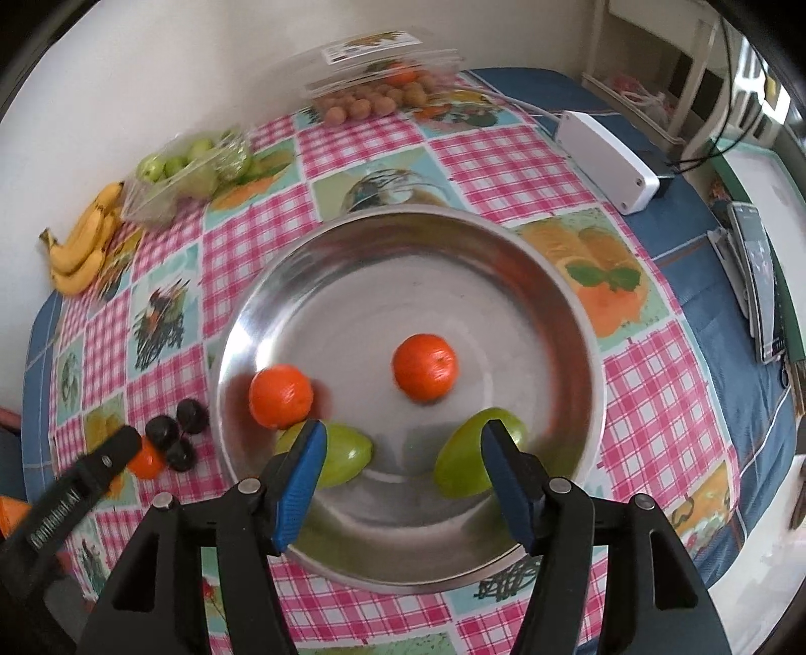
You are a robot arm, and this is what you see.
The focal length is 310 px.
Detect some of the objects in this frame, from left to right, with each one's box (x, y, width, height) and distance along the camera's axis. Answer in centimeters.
clear green fruit container: [121, 126, 130, 105]; 22.7 cm
green fruit: [164, 156, 24, 22]; 27.5 cm
green fruit: [177, 163, 42, 37]; 24.9 cm
green fruit: [187, 138, 27, 24]; 27.1 cm
large metal bowl: [212, 205, 392, 389]; 20.8 cm
green fruit: [275, 422, 97, 66]; 15.3 cm
brown round fruit: [324, 106, 23, 21]; 27.5 cm
brown round fruit: [349, 99, 23, 21]; 27.3 cm
brown round fruit: [373, 96, 24, 20]; 27.2 cm
brown round fruit: [392, 334, 67, 69]; 15.9 cm
brown round fruit: [404, 85, 24, 23]; 27.0 cm
brown round fruit: [418, 74, 19, 19]; 26.6 cm
green fruit: [433, 408, 93, 90]; 14.2 cm
white power strip: [555, 111, 104, 104]; 18.7 cm

